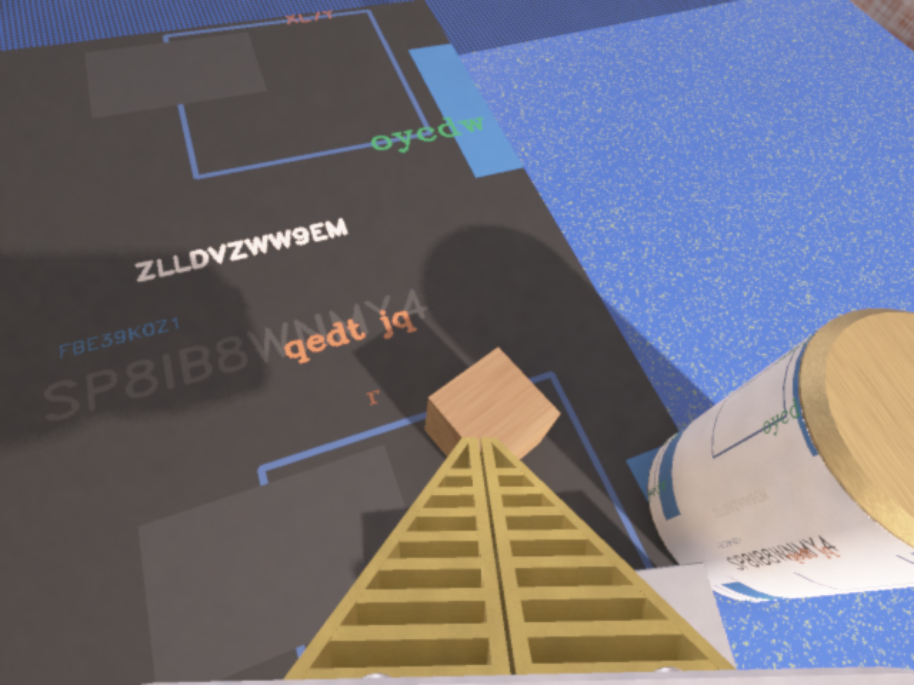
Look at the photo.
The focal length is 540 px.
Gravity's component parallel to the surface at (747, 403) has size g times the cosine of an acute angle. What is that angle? 0 deg
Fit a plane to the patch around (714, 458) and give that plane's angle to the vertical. 0 deg
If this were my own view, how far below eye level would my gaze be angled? 61 deg
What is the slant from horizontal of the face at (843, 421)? 1 deg
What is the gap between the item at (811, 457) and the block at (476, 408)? 4.9 centimeters
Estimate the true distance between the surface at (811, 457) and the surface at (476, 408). 10.9 centimeters
